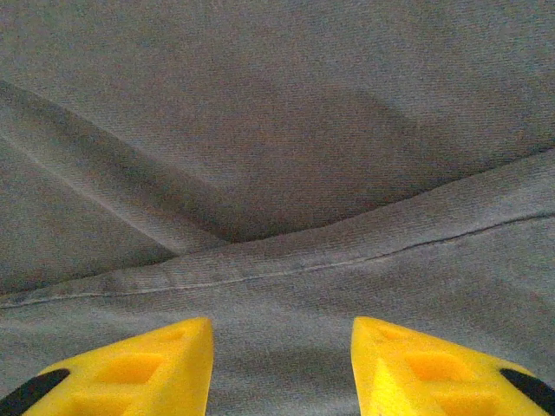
Input: depth of the spot at pixel (323, 228)
A rough figure will do. Reply in plain English.
Output: The camera is 133mm from the spot at pixel (323, 228).
Input: How far is the stitched hem seen at (347, 260) from where the picture was taken? A rough figure will do. Reply in plain English.
Output: It's roughly 133mm from the lens.
Input: Can you tell how far the spot at pixel (447, 174) is from the camera? A rough figure will do. Reply in plain English.
Output: Looks like 123mm.
